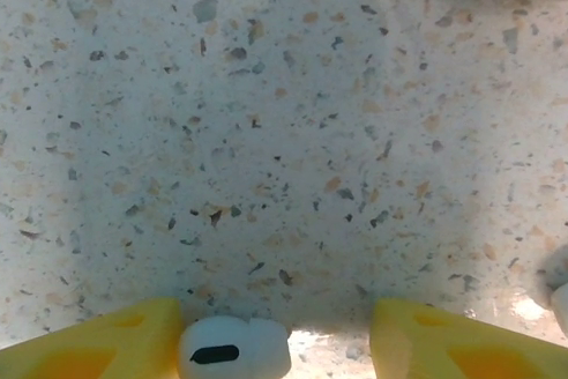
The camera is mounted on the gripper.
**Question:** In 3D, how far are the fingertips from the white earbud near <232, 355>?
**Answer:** 0.013 meters in a straight line.

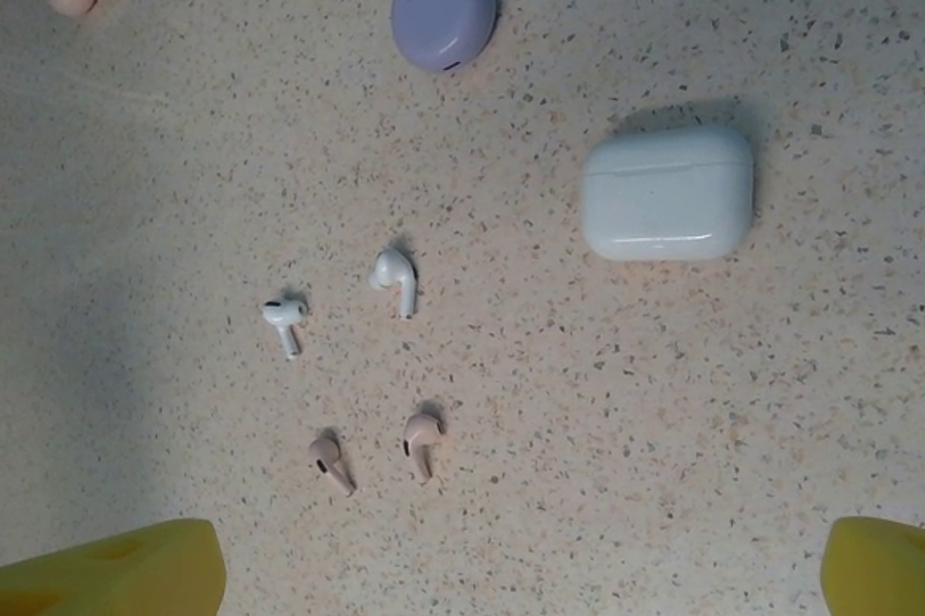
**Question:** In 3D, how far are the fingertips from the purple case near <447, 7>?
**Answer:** 0.230 meters in a straight line.

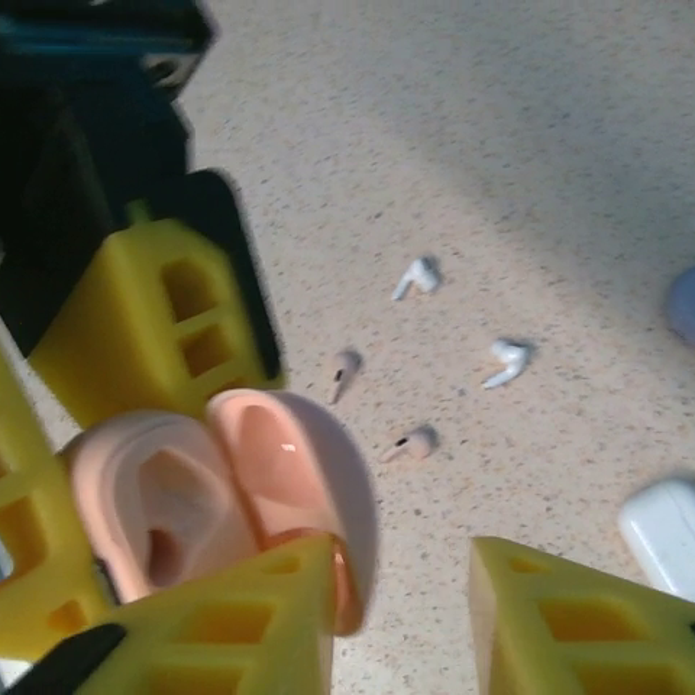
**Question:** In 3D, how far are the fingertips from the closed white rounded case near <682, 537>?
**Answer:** 0.238 meters in a straight line.

